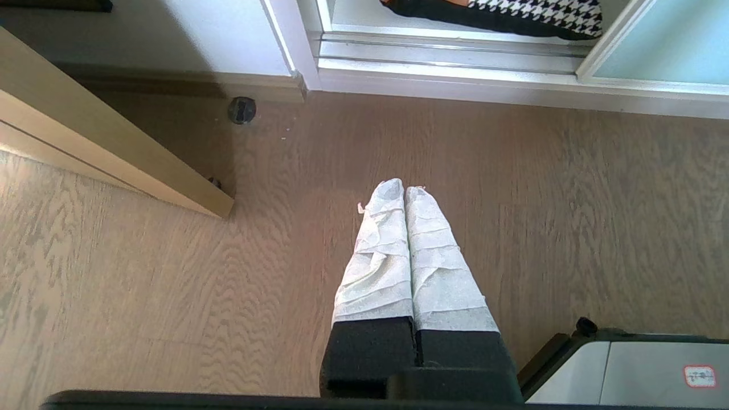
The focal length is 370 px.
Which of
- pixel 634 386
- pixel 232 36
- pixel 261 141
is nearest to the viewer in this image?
pixel 634 386

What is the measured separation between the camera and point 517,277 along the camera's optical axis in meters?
0.701

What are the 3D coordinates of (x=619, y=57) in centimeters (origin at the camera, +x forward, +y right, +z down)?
(65.0, 45.0, -26.8)

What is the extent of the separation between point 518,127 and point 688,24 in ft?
0.974

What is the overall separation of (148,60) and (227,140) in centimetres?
21.2

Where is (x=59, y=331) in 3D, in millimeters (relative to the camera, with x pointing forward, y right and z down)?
(719, -596, 239)

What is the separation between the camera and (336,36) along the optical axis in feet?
2.556

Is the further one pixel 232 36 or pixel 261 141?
pixel 261 141

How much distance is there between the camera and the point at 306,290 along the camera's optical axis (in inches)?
28.10

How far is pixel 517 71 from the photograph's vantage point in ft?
2.416

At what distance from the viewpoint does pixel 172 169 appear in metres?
0.526

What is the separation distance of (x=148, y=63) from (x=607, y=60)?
0.880 metres

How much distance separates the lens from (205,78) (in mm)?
775

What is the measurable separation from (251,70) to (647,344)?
77.0cm

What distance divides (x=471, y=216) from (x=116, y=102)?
823 millimetres

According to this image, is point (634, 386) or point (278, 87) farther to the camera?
point (278, 87)

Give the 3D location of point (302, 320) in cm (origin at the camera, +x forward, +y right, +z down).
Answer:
(70.0, -11.7, 21.1)

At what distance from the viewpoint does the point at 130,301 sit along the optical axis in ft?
2.379

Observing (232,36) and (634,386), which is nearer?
(634,386)

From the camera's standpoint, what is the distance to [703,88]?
70.2cm

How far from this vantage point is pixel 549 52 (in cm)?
74.3

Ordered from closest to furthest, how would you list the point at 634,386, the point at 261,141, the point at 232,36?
the point at 634,386, the point at 232,36, the point at 261,141

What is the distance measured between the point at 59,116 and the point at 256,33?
37.6 centimetres
